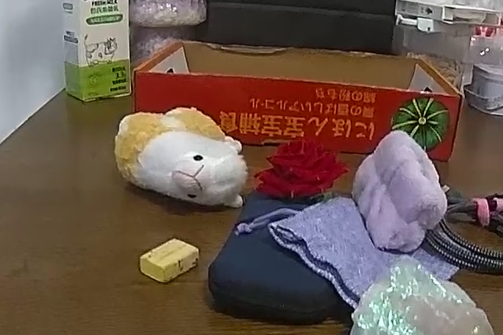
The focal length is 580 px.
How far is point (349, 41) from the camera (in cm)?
76.3
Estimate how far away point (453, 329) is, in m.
0.234
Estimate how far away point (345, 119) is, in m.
0.559
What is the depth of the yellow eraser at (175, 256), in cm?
35.6
